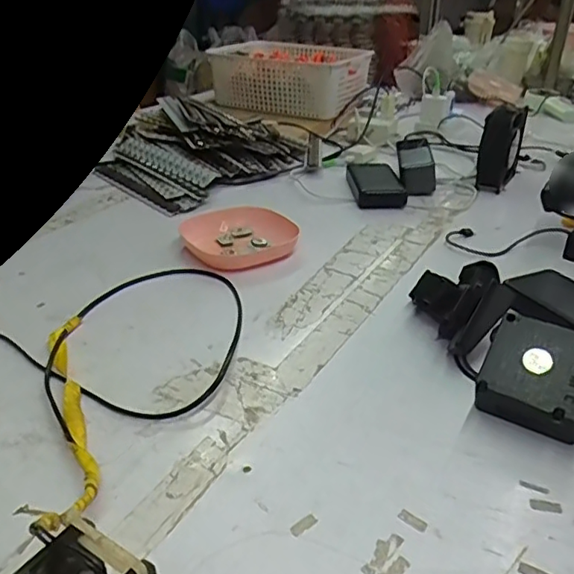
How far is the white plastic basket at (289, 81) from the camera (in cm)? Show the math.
Edges: (207, 60), (368, 75)
Real size ≈ 43.1 cm
Size in the image = sqrt((368 - 207)^2 + (75 - 60)^2) = 162 px
Focal length ≈ 570 px
Distance from the camera = focal length * real size / size in the image = 570 * 43.1 / 162 = 151.6 cm
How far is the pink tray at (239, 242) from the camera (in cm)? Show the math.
Edges: (185, 247), (299, 227)
Real size ≈ 14.7 cm
Size in the image = sqrt((299 - 185)^2 + (247 - 227)^2) = 116 px
Distance from the camera = focal length * real size / size in the image = 570 * 14.7 / 116 = 72.2 cm
